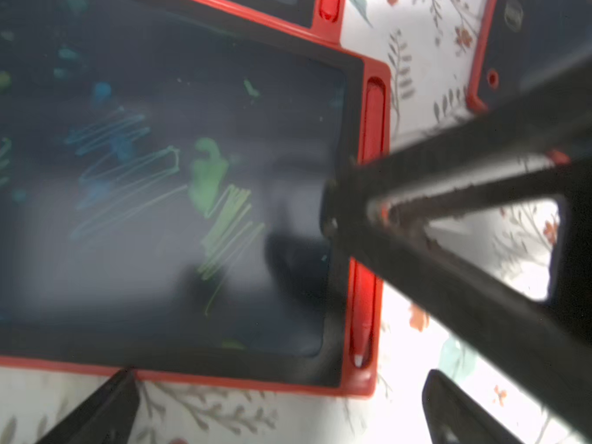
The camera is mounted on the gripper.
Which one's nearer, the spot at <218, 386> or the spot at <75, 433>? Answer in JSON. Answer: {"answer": "spot at <75, 433>"}
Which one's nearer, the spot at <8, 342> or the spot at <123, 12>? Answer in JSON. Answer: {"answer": "spot at <8, 342>"}
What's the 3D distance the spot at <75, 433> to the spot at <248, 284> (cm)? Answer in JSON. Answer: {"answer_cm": 5.9}
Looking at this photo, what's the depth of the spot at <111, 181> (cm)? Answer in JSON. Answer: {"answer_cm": 9.9}
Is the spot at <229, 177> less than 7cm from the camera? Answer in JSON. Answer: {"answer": false}
